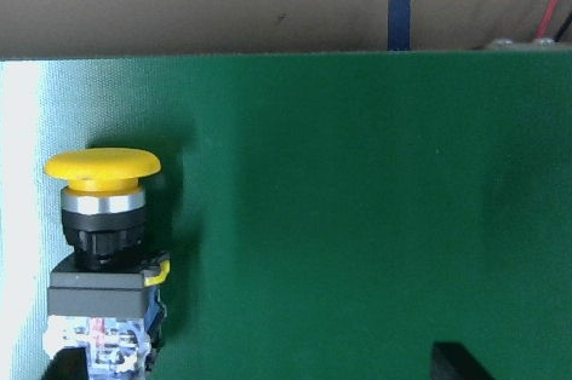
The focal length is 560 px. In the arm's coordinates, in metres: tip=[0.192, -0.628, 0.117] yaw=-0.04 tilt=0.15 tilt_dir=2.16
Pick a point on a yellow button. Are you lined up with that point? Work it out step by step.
Yellow button: pixel (97, 172)
Going straight down, the gripper lands at: (258, 309)
Gap right in the image ≈ -0.051 m
Gap up in the image ≈ 0.053 m
Image right, in the arm's axes = (cos(yaw), sin(yaw)) = (cos(-0.04), sin(-0.04)) = (0.999, -0.040)
Image up, in the arm's axes = (-sin(yaw), cos(yaw)) = (0.040, 0.999)
Move = gap right * image right + gap up * image up = -0.051 * (0.999, -0.040) + 0.053 * (0.040, 0.999) = (-0.049, 0.055) m
New position = tip + move = (0.192, -0.628) + (-0.049, 0.055) = (0.143, -0.573) m
Distance to move = sqrt((-0.049)^2 + 0.055^2) = 0.074 m
Lined up (within 0.02 m)? 0.074 >= 0.02, so no
